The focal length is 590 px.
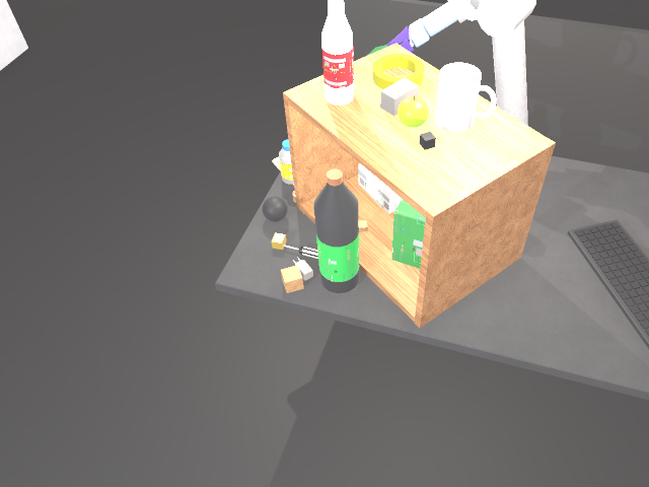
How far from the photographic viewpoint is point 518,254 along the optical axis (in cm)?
133.0

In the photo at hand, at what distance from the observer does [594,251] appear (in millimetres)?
1333

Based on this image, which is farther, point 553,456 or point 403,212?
point 553,456

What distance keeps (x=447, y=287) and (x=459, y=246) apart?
0.390ft

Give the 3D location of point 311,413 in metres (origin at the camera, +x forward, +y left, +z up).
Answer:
(1.800, 0.037, -0.513)

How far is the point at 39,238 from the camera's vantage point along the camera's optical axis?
7.691 feet

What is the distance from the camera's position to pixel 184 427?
179.5 centimetres

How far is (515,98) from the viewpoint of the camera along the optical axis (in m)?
1.313

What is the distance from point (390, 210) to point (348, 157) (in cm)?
17.3

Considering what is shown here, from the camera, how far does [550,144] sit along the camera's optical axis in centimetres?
109.9

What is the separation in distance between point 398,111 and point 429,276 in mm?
322

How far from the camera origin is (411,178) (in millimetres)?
1057

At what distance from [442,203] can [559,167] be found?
0.694m

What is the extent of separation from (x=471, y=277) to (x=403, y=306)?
156 mm

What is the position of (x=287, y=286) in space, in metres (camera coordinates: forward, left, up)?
(1.304, 0.080, -0.094)

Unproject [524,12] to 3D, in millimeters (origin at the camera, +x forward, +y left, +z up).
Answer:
(1192, -407, 469)

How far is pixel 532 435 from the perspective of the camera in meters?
1.713

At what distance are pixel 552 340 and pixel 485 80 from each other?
85.8 cm

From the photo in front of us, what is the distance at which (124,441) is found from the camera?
1.777 metres
